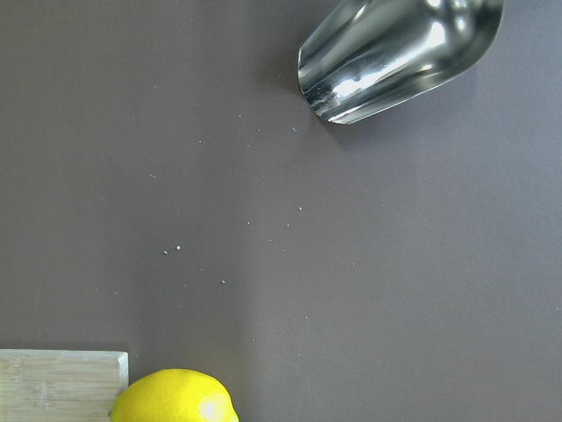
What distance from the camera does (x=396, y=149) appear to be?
1.071 feet

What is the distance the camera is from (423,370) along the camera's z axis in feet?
1.082

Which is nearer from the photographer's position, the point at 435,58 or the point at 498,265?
the point at 435,58

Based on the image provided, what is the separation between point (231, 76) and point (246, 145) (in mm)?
57

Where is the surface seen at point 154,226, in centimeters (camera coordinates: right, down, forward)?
(-10.4, 1.4, 33.2)

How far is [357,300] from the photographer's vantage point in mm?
330

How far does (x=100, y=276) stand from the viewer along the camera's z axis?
33.4 centimetres

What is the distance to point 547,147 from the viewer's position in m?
0.324

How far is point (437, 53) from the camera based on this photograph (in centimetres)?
29.8

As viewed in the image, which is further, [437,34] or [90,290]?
[90,290]

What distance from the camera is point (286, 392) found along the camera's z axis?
0.333 meters

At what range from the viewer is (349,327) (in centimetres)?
33.1

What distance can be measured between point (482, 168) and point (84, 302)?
0.342 metres

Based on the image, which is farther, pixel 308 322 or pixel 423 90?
pixel 308 322

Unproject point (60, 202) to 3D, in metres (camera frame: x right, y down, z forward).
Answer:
(-0.182, -0.006, 0.333)

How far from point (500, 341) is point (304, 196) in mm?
197

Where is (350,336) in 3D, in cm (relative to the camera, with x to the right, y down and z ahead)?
(5.6, 10.3, 33.1)

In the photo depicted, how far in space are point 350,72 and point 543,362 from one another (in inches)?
10.98

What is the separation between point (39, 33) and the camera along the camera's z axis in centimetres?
33.1

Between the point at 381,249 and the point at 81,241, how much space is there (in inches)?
9.67

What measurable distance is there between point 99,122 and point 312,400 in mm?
286
